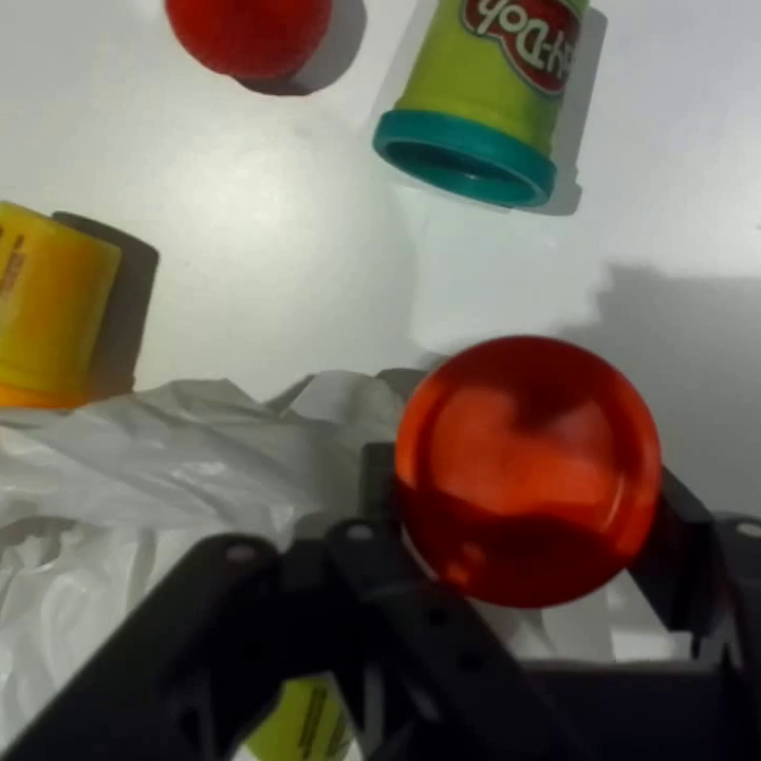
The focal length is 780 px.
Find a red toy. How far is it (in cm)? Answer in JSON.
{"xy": [252, 38], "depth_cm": 20.4}
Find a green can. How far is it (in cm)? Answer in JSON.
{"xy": [468, 125], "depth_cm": 19.0}
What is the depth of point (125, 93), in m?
0.25
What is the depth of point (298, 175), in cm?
24.6
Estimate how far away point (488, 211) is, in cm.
24.1
